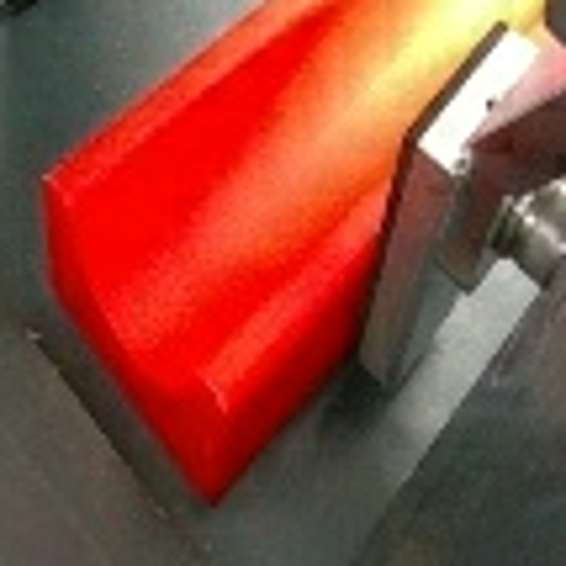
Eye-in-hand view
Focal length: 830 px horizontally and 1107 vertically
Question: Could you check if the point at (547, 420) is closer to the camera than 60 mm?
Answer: no

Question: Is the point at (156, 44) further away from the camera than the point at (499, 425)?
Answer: yes

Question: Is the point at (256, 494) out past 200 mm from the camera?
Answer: no

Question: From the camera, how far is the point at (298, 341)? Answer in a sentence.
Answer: The distance from the camera to the point at (298, 341) is 130 mm.

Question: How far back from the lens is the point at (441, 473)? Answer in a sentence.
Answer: The point at (441, 473) has a depth from the camera of 121 mm.

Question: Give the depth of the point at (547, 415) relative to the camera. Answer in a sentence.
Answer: From the lens, the point at (547, 415) is about 119 mm away.

